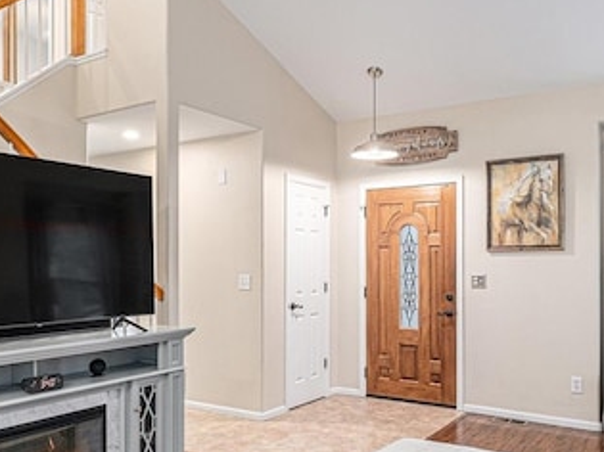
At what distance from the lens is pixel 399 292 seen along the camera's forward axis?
5541 mm

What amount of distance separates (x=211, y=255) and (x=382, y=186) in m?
1.75

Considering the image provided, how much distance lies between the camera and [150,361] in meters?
3.49

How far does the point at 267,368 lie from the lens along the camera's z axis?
4.92m

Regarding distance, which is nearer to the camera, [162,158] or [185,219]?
[162,158]

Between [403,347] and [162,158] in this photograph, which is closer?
[162,158]

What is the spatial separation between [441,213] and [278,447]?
252 centimetres

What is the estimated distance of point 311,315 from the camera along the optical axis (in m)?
5.57

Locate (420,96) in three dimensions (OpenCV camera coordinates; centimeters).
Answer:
(105, -113, 533)

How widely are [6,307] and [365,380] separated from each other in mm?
3691

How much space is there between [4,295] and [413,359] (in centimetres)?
369

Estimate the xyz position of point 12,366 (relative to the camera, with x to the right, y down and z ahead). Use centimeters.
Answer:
(-141, 69, 289)

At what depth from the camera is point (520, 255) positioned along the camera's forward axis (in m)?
4.96

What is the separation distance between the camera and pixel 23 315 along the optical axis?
289 centimetres

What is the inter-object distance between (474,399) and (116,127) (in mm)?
3815

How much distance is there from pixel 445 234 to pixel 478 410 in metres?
1.56

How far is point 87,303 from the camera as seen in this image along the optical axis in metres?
3.22

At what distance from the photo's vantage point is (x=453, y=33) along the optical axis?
4.46m

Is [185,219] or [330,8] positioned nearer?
[330,8]

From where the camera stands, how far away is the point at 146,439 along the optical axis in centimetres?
329

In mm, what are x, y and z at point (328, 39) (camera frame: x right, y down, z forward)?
(215, -1470, 4833)
